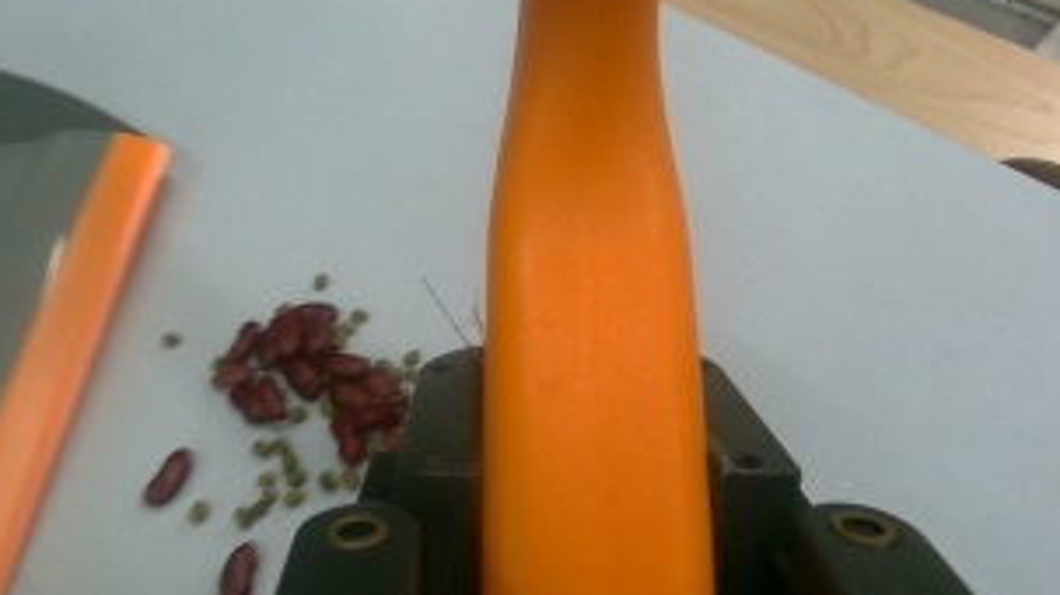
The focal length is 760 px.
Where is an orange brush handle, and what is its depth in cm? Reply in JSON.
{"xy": [596, 533], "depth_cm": 7.4}
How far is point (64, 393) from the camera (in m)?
0.214
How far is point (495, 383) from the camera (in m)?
0.083
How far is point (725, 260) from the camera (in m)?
0.238
